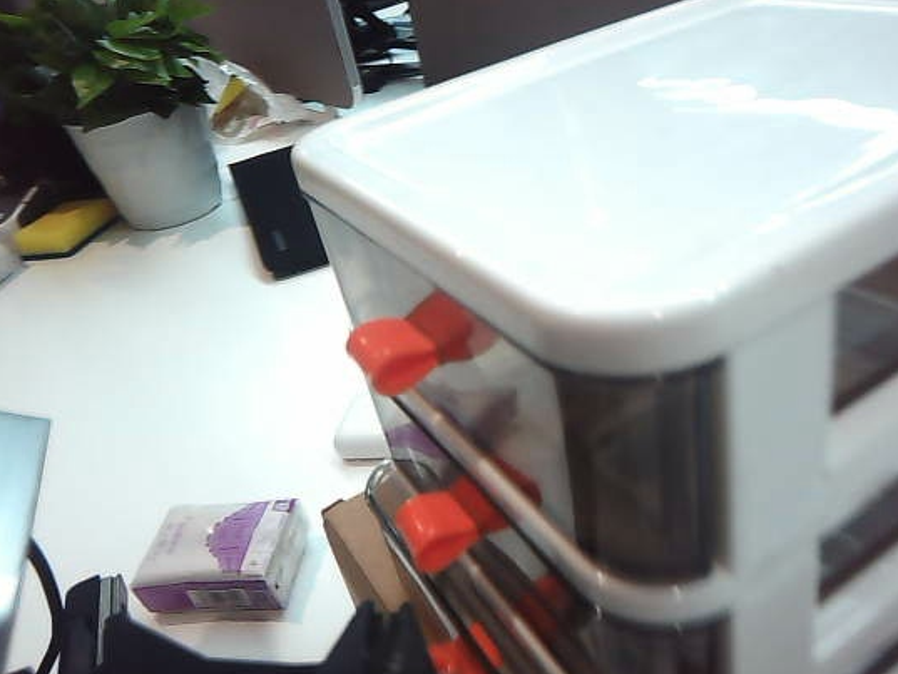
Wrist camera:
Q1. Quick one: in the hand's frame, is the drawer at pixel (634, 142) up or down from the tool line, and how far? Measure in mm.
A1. Move 39 millimetres up.

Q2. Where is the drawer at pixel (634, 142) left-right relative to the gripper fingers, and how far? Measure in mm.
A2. 40 millimetres right, more or less.

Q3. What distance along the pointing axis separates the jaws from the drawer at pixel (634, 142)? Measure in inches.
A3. Roughly 3.1 inches.

